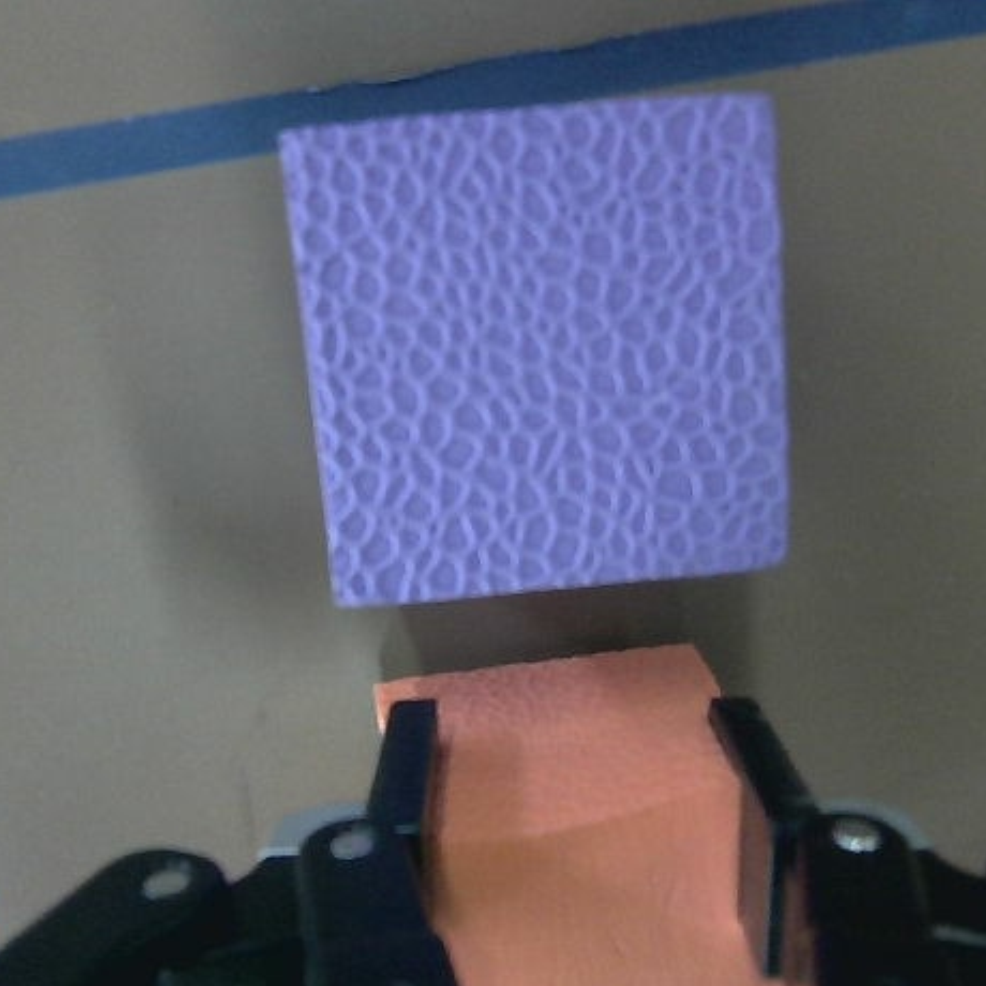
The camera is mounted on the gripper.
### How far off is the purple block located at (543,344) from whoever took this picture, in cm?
I'd estimate 12.3 cm.

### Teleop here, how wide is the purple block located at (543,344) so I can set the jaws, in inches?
Best guess: 2.3 in.

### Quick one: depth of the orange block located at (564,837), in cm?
13.2 cm from the camera.

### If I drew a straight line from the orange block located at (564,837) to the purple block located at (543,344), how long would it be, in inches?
About 2.5 in, straight-line.

